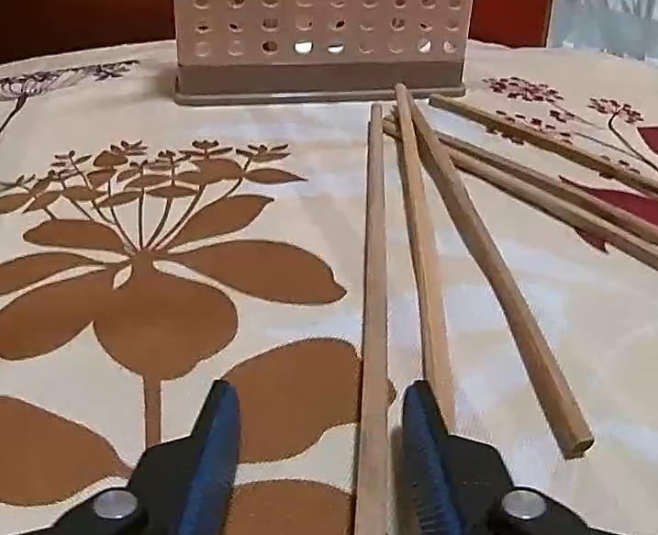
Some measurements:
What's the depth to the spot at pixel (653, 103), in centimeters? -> Roughly 38.4 cm from the viewpoint.
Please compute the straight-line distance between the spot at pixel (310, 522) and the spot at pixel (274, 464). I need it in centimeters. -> Just about 1.7 cm.
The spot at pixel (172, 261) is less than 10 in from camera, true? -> yes
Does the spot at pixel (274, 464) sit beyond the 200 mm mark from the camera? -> no
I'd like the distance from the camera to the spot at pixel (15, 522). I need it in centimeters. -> That's 10.2 cm.
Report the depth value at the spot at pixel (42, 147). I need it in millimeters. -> It's about 264 mm away.
